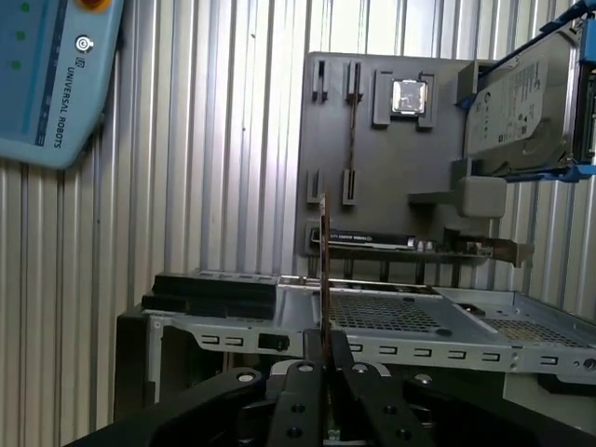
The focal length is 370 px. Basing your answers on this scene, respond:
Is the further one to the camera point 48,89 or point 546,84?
point 48,89

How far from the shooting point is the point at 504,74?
1.033 feet

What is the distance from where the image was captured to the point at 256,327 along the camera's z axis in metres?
0.23

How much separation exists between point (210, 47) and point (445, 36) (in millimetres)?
248

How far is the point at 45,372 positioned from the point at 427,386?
0.45m

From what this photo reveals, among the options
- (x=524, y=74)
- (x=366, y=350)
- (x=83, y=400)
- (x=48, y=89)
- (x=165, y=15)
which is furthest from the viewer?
(x=83, y=400)

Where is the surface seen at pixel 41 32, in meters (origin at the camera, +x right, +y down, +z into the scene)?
(-0.250, -0.190, 0.354)

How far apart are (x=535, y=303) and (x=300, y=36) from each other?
363 millimetres

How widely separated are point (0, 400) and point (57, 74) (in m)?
0.36

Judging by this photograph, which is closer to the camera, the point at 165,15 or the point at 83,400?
the point at 165,15

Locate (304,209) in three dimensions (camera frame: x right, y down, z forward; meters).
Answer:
(0.007, -0.020, 0.394)

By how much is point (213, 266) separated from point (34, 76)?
10.10 inches

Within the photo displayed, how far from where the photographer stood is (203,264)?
401 millimetres

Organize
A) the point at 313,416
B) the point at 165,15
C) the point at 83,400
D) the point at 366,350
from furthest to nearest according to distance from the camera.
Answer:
the point at 83,400
the point at 165,15
the point at 366,350
the point at 313,416

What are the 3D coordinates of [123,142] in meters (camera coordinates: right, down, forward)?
(-0.188, -0.092, 0.393)

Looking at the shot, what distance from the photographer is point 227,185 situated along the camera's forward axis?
395 millimetres

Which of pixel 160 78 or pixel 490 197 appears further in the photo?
pixel 160 78

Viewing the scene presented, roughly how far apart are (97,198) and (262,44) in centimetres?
24.4

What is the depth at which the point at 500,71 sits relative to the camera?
1.054ft

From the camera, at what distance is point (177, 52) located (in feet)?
1.27

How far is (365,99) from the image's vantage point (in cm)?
38.2

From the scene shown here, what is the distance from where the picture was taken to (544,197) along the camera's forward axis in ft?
1.31

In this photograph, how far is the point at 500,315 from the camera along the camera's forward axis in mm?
353
